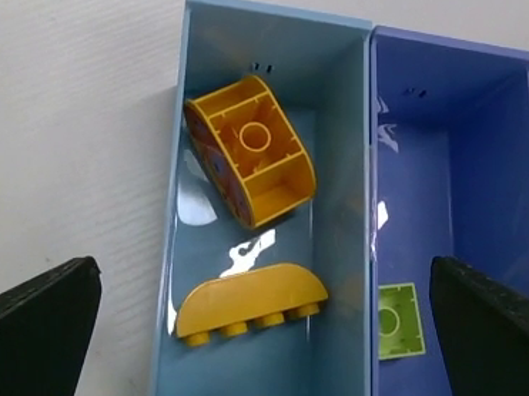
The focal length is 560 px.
**Question:** Which half of a non-mirrored copy of this photo contains the part of the darker blue bin at (x=449, y=201), left or right?
**Answer:** right

**Question:** If the darker blue bin at (x=449, y=201) were nudged away from the picture's centre line, which way would it travel, right or left?
**Answer:** right

**Question:** In a top-to-bottom list of what's in the photo, would the curved yellow-orange brick at (x=251, y=304) be placed after the chunky yellow-orange brick at (x=251, y=150)?
**Answer:** yes

